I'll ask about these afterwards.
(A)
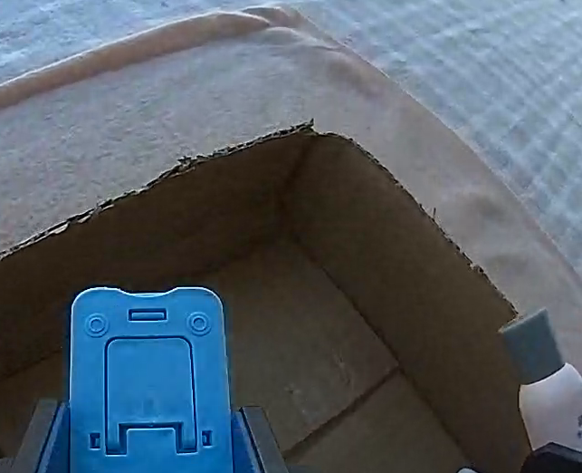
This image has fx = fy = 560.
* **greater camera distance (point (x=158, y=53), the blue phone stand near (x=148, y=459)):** Point (x=158, y=53)
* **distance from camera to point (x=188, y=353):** 12 centimeters
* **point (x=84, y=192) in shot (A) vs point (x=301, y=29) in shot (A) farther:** Point (x=301, y=29) in shot (A)
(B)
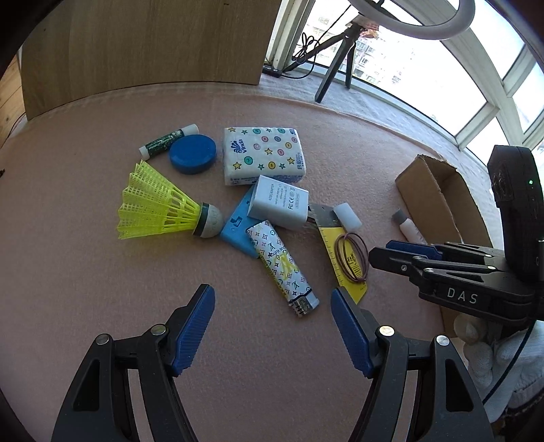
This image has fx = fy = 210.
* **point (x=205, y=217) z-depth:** 15 centimeters
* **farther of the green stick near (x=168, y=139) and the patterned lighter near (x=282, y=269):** The green stick
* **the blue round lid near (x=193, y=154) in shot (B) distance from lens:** 19 centimeters
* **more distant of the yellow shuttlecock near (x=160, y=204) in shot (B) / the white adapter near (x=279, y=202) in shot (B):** The white adapter
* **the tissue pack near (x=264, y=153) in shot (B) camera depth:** 18 centimeters
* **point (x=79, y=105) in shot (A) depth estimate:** 28 centimeters
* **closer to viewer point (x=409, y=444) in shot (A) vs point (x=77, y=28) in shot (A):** Point (x=409, y=444) in shot (A)
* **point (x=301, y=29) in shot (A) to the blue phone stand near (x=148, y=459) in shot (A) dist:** 33 centimeters
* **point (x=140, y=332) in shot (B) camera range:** 12 centimeters
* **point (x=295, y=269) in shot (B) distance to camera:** 16 centimeters
